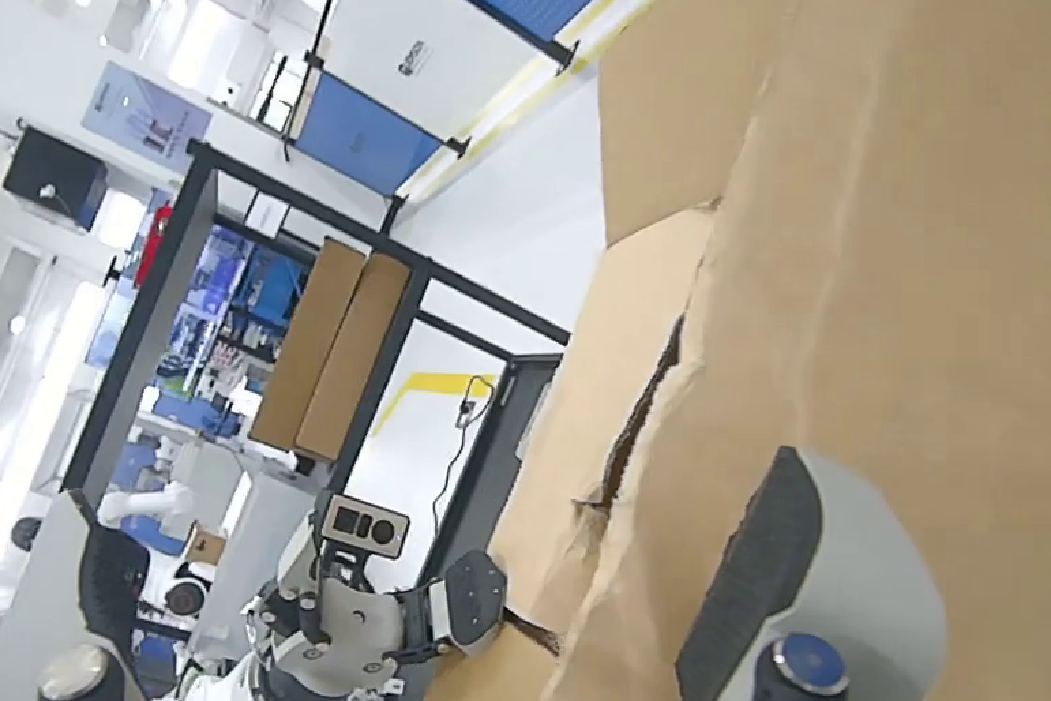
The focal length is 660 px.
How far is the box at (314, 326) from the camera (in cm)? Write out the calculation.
Physical span ≈ 29.2 cm
Edges: (268, 445), (346, 246)
Span in pixels = sqrt((346 - 268)^2 + (445 - 246)^2) = 214 px
Depth = focal length * physical span / span in pixels = 660 * 29.2 / 214 = 90.1 cm
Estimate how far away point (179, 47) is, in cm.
463.4
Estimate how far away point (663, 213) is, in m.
0.36
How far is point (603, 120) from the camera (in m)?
0.41
